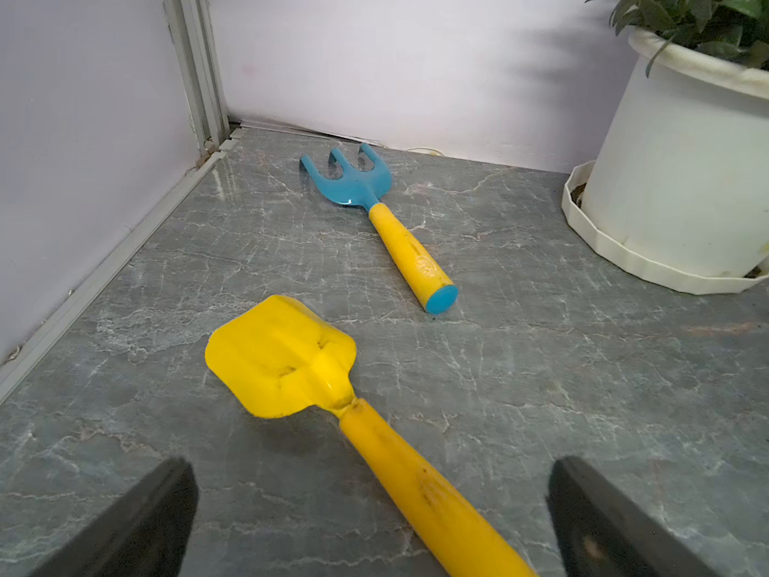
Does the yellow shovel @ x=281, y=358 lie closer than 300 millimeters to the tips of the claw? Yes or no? Yes
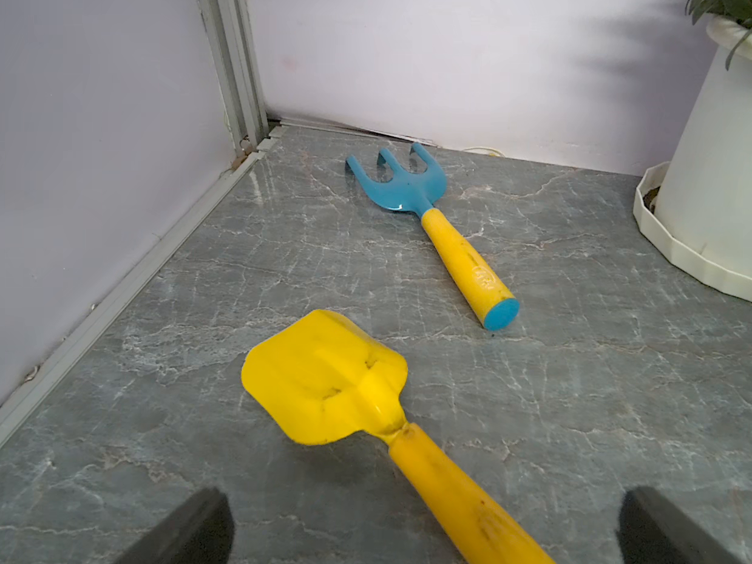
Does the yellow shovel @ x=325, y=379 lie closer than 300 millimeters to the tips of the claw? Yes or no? Yes
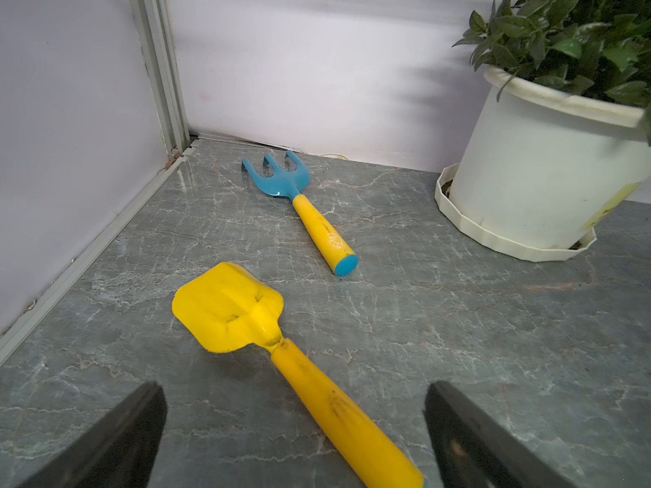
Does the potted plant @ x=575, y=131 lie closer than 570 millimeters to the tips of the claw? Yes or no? Yes
